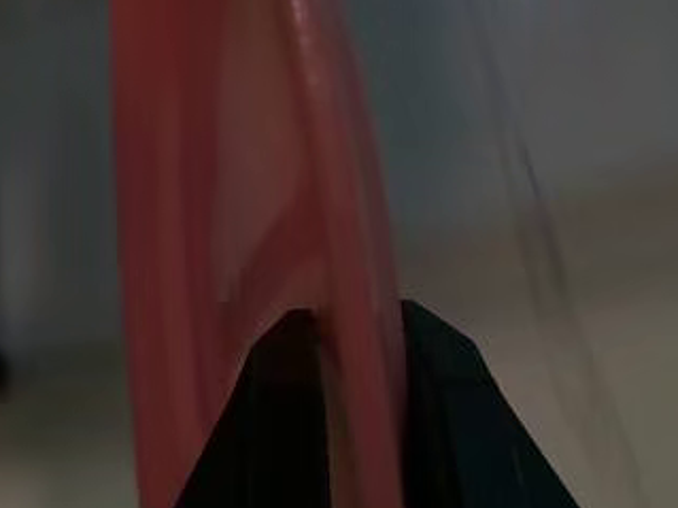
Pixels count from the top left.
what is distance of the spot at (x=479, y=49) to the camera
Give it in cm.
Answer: 86 cm
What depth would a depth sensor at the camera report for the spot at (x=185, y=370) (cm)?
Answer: 18 cm
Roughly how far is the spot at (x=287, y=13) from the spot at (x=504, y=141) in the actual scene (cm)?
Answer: 76 cm
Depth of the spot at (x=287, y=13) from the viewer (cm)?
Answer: 7 cm
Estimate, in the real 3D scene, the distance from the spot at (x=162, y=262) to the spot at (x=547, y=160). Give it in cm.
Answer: 66 cm
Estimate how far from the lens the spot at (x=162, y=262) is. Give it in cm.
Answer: 19 cm
